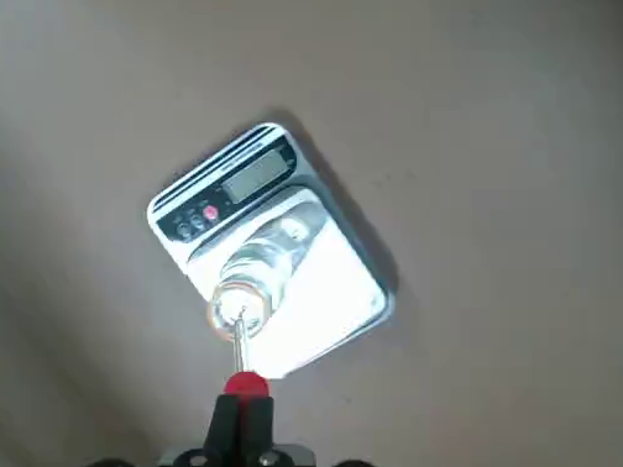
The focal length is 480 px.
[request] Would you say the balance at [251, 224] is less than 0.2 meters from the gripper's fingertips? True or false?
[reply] false
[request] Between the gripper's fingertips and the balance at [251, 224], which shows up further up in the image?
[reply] the balance at [251, 224]
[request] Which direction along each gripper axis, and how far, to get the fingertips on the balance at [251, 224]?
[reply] left 0.012 meters, up 0.047 meters and forward 0.268 meters
